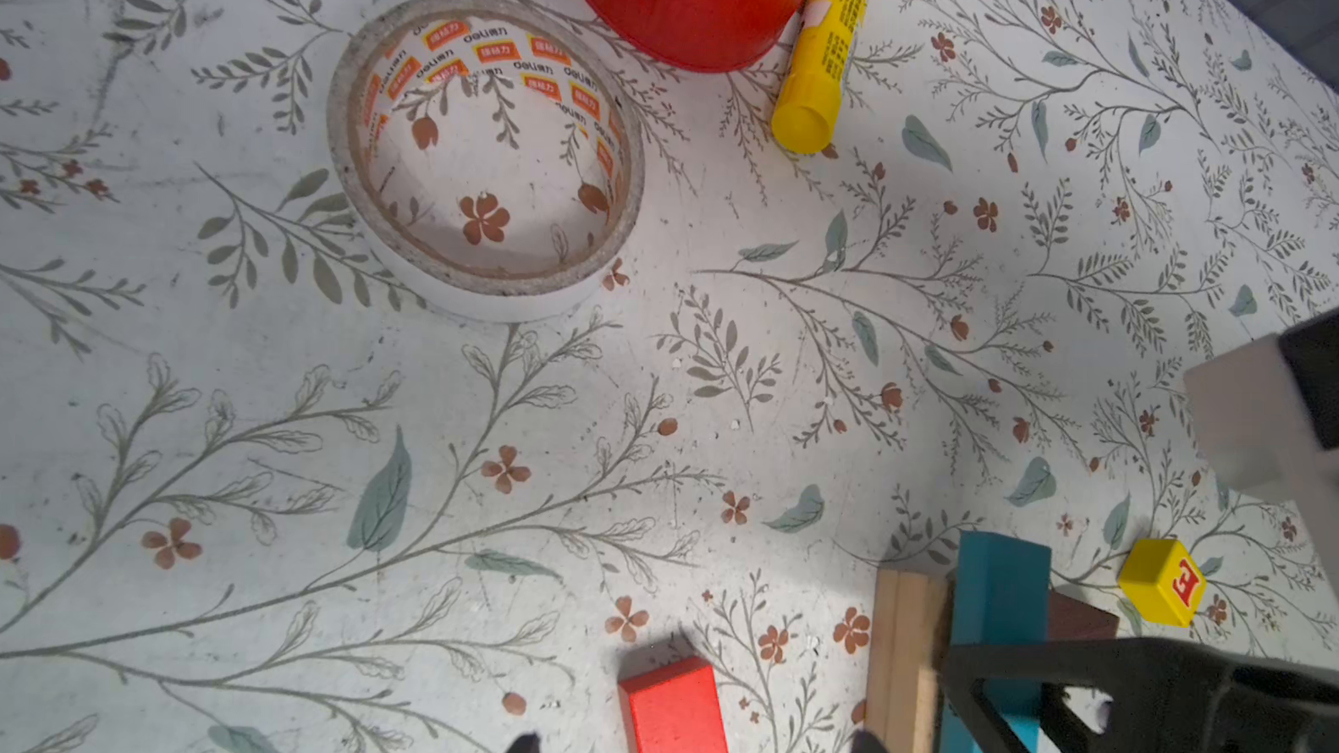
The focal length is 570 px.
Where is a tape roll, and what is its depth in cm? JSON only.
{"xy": [481, 118], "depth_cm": 19.6}
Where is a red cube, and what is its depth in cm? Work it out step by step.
Position in the image: (667, 700)
Endpoints: (626, 734), (720, 717)
Size in pixels = sqrt((720 - 626)^2 + (734 - 717)^2) = 96 px
True size: about 3.1 cm
Depth = focal length * true size / size in pixels = 570 * 3.1 / 96 = 18.4 cm
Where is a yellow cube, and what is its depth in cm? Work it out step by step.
Position in the image: (1163, 584)
Endpoints: (1143, 618), (1182, 545)
Size in pixels = sqrt((1182 - 1143)^2 + (618 - 545)^2) = 83 px
True size: about 3.9 cm
Depth = focal length * true size / size in pixels = 570 * 3.9 / 83 = 26.8 cm
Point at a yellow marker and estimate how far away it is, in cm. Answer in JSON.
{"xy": [807, 101], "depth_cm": 22.1}
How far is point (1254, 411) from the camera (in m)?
0.13
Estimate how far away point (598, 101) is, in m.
0.19
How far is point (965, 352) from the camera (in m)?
0.27
